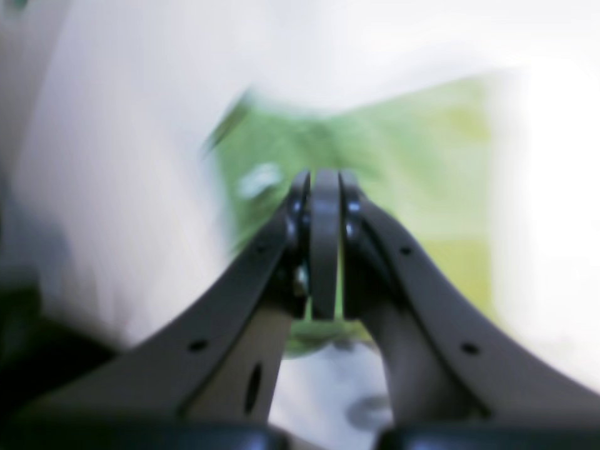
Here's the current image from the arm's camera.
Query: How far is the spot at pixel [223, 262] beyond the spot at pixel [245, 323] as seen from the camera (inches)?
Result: Around 10.8 inches deeper.
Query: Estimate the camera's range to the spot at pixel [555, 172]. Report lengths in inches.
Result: I'd estimate 7.7 inches.
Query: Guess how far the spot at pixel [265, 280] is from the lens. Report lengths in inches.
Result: 3.0 inches.
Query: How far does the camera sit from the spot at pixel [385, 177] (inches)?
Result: Around 9.7 inches.
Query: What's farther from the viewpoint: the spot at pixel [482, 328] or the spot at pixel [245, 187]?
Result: That's the spot at pixel [245, 187].
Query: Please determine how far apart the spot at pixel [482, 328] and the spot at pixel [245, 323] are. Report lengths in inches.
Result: Best guess: 1.7 inches.
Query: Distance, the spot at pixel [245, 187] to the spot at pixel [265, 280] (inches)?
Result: It comes to 9.8 inches.
